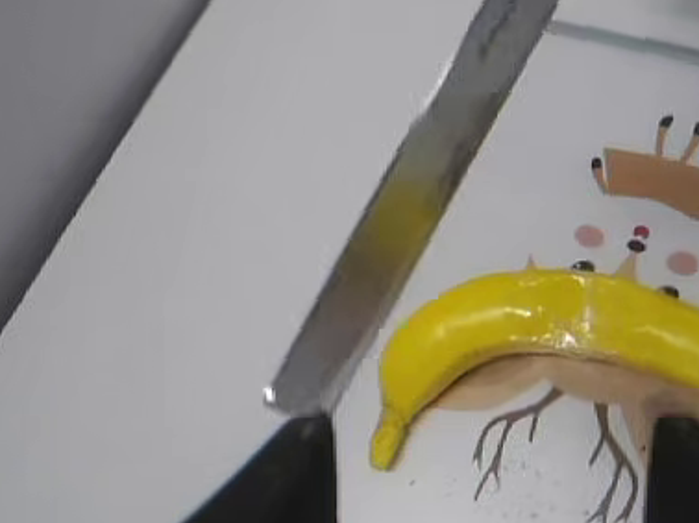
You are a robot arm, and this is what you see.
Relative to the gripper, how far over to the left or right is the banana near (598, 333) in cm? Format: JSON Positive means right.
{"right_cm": 4.6}
